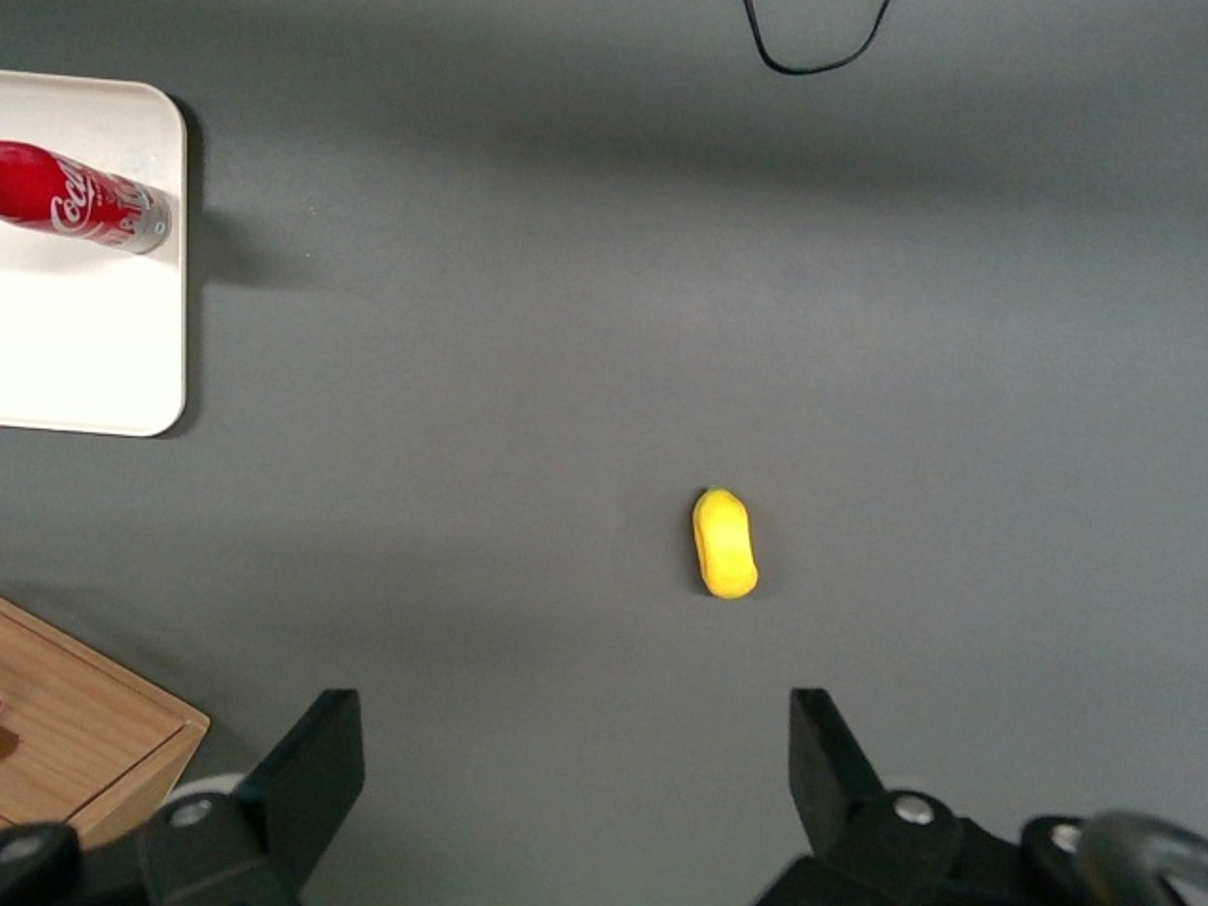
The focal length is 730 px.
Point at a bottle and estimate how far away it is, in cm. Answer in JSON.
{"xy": [51, 193], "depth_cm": 45.3}
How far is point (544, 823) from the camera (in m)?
0.631
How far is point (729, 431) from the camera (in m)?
0.592
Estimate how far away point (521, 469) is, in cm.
59.2
